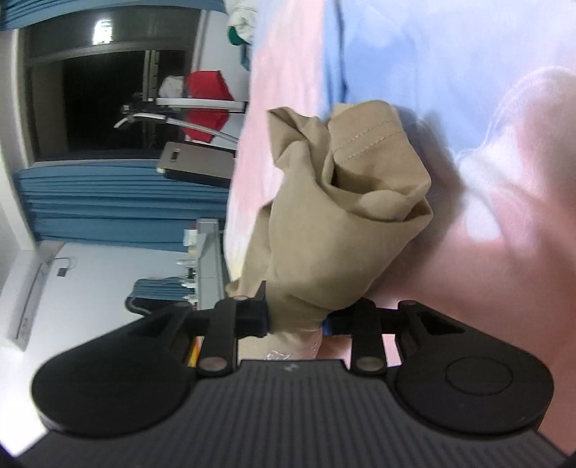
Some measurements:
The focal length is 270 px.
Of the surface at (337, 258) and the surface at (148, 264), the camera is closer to the surface at (337, 258).
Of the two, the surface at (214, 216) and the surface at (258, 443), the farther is the surface at (214, 216).
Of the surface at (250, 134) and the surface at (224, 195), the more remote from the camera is the surface at (224, 195).
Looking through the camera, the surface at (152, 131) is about 2.03 metres away.
